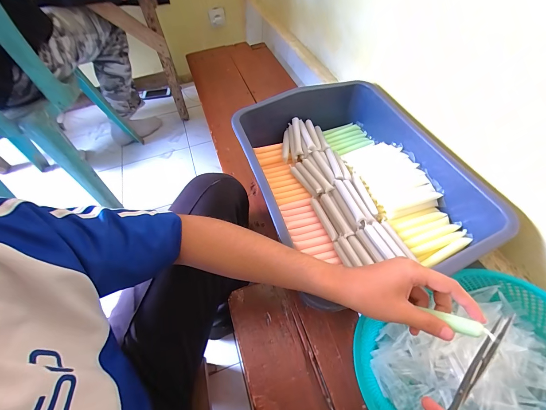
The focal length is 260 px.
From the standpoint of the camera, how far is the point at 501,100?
79.4 centimetres

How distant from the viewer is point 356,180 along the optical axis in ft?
1.86

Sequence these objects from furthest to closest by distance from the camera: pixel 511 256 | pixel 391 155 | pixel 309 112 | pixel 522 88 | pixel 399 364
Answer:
pixel 522 88, pixel 309 112, pixel 391 155, pixel 511 256, pixel 399 364

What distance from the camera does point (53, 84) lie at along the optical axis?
720mm

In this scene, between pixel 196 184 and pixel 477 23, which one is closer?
pixel 196 184

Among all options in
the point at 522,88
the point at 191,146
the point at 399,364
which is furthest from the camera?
the point at 191,146

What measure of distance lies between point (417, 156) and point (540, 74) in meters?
0.52

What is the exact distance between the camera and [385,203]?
0.53 meters

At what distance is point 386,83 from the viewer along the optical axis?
2.715 ft

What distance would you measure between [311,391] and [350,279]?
0.25 m

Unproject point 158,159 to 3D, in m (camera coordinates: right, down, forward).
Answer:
(-0.502, -0.198, 1.160)

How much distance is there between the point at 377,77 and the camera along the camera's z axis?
2.668 feet

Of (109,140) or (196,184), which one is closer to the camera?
(196,184)

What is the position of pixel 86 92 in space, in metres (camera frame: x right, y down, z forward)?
(-0.718, -0.433, 1.015)

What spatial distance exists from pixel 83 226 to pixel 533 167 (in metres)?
1.16

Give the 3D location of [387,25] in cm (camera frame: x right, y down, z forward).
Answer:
(30.3, -47.7, 70.0)

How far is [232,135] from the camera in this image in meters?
0.76

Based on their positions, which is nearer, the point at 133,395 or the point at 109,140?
the point at 133,395

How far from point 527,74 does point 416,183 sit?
0.57 metres

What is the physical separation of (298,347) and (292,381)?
0.164ft

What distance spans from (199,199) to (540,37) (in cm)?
94.9

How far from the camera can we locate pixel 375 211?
0.52m

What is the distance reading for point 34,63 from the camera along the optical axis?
681mm
